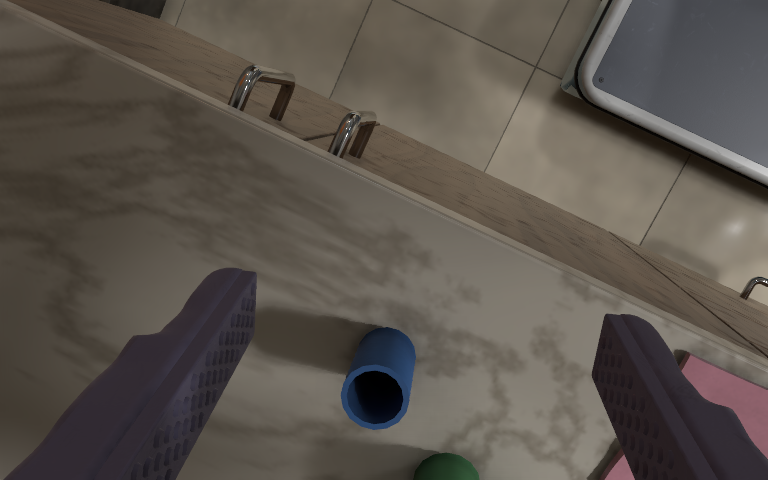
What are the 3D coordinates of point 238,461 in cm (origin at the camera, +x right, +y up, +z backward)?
(-8.8, -13.4, -42.4)

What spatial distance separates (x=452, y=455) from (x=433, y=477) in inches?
1.06

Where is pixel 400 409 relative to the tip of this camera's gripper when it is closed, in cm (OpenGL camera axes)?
(-0.2, -6.3, -17.8)

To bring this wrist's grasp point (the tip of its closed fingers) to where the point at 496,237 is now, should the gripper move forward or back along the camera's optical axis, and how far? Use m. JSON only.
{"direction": "forward", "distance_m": 0.222}

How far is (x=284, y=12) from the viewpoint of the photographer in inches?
47.76

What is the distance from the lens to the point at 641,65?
96.4 centimetres

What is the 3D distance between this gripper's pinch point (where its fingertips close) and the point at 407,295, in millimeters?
228

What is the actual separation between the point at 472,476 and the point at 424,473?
28mm

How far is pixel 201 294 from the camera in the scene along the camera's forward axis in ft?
0.489

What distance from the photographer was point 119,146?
0.395 meters

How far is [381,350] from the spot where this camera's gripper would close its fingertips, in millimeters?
200

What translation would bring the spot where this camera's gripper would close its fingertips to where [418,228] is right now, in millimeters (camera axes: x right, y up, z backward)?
(9, 26, -220)

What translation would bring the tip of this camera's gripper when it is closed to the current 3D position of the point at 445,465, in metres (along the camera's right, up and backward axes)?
(0.025, -0.108, -0.231)

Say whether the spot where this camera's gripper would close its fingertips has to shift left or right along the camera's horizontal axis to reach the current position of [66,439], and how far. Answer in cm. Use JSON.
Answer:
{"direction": "left", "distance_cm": 5.5}

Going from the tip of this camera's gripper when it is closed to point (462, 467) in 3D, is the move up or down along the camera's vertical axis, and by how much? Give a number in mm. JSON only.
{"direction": "down", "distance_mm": 109}

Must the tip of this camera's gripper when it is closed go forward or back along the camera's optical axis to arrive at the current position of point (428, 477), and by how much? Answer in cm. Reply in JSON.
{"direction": "forward", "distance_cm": 22.4}

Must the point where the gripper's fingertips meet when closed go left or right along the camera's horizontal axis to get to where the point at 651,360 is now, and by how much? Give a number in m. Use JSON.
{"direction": "right", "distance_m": 0.044}

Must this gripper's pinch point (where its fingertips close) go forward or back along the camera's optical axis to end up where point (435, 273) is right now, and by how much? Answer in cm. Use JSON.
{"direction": "forward", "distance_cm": 22.4}

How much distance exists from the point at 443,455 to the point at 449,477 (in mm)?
25

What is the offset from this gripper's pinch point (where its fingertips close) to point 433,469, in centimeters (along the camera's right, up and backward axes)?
(1.8, -10.9, -22.7)
